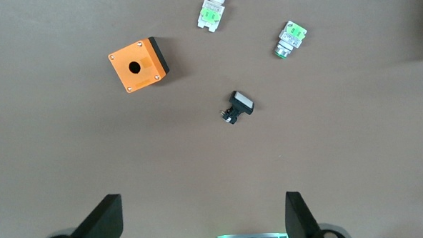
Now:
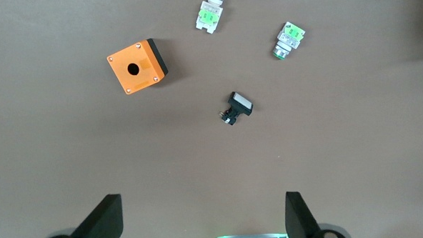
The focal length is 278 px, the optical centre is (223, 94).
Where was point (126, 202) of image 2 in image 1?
[126, 202]
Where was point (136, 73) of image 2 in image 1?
[138, 71]
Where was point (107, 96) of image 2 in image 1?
[108, 95]
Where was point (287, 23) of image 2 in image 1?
[289, 22]
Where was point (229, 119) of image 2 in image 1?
[230, 118]
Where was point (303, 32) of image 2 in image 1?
[305, 31]
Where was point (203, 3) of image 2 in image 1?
[205, 1]
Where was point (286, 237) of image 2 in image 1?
[286, 237]
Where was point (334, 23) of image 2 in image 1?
[336, 23]
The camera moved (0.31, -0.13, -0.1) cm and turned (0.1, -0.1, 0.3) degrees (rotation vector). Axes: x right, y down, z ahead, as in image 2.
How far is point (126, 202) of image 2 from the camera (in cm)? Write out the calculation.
Same point in image 1: (126, 202)
Lens distortion: small
Corrected for the turn = (126, 202) rotated by (-0.1, 0.1, -0.3) degrees = (127, 203)
Parallax in x = 127 - 126 = 1 px, too small to triangulate
Depth ~ 66.9 cm
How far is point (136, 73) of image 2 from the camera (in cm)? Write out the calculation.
Same point in image 1: (138, 71)
Lens distortion: small
Corrected for the turn = (138, 71) rotated by (-0.1, 0.1, -0.3) degrees = (138, 72)
Parallax in x = 138 - 136 = 2 px, too small to triangulate
Depth ~ 50.5 cm
